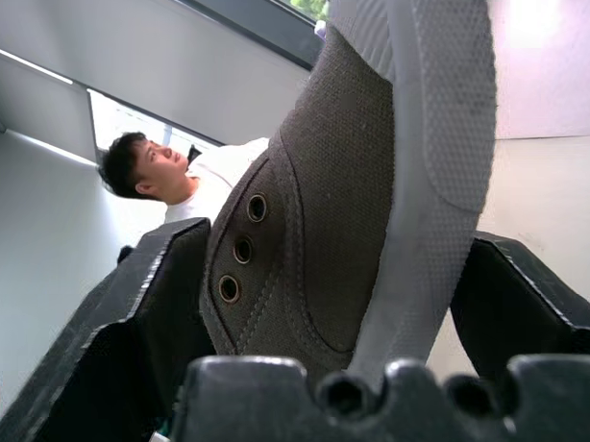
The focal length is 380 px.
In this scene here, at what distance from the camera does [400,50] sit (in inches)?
2.93

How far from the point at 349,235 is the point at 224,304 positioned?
44 mm

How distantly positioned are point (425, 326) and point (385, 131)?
4.6cm

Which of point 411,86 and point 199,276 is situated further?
point 199,276

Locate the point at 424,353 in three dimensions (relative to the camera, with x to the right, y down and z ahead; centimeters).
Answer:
(3.1, 3.2, 9.2)

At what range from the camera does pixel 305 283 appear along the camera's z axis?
0.098 meters

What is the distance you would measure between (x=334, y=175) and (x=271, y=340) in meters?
0.049

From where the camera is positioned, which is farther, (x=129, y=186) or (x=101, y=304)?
(x=129, y=186)

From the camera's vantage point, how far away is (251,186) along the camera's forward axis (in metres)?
0.106

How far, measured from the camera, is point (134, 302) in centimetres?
6.1

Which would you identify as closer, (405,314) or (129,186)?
(405,314)

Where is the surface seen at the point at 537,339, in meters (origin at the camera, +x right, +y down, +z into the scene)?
(0.042, 0.021, 0.066)

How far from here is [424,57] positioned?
71 mm

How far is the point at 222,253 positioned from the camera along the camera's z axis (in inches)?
4.41

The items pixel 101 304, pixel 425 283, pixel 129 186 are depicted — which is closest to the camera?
pixel 101 304

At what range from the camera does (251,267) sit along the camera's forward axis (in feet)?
0.349

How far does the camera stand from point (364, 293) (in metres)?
0.096

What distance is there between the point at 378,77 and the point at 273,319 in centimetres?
6.7

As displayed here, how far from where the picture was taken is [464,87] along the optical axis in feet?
0.239

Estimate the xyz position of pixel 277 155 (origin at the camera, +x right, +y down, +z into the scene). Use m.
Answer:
(-0.005, -0.018, 0.105)

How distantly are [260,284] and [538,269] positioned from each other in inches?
2.56

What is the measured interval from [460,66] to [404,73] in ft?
0.034

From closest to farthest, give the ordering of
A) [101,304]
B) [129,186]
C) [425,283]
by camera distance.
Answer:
1. [101,304]
2. [425,283]
3. [129,186]
